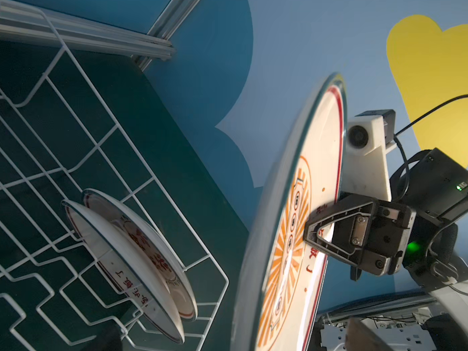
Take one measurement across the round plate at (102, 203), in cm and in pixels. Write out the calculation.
Actual size ≈ 15.2 cm
Opposite edges: (96, 189), (196, 307)
Apparent size = sqrt((196 - 96)^2 + (307 - 189)^2) = 155 px
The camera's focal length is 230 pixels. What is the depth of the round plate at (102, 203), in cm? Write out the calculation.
Distance from the camera = focal length * actual size / apparent size = 230 * 15.2 / 155 = 22.6 cm
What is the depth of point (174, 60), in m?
0.622
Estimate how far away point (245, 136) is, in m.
0.664
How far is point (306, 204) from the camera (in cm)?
20.3
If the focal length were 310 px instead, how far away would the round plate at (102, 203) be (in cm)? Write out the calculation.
Distance from the camera = focal length * actual size / apparent size = 310 * 15.2 / 155 = 30.4 cm
